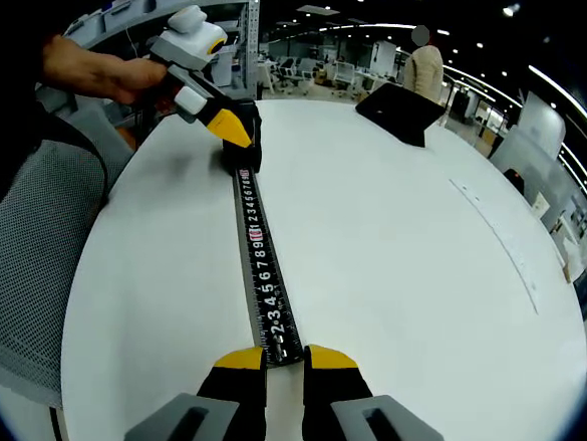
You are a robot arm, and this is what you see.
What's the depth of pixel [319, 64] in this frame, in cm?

It's roughly 352 centimetres from the lens.

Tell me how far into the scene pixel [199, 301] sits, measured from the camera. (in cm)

Depth: 14 centimetres.

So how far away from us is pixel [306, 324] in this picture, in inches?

About 5 inches.

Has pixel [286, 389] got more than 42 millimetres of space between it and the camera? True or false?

true

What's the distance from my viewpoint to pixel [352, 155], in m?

Maybe 0.31 metres.

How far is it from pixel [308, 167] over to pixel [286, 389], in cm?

Roughly 24 centimetres in a straight line.

